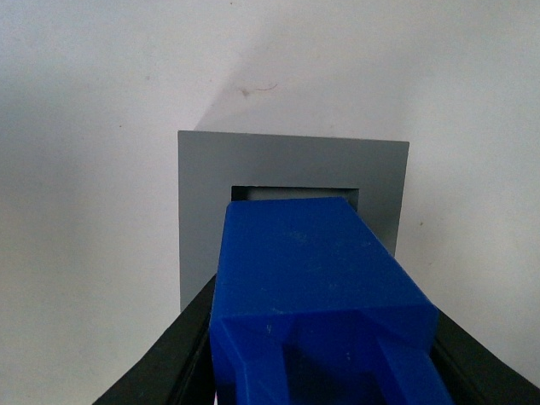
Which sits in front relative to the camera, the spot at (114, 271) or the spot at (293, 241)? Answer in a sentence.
Depth-wise, of the spot at (114, 271) and the spot at (293, 241), the nearer is the spot at (293, 241).
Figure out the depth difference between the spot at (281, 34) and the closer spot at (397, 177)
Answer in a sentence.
Measured from the camera, the spot at (281, 34) sits behind the spot at (397, 177) by 5.7 cm.
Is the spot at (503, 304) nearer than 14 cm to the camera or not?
No
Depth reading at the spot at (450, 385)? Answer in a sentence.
The distance between the lens and the spot at (450, 385) is 6.6 cm.
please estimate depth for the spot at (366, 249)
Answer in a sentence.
The spot at (366, 249) sits 8.3 cm from the camera.
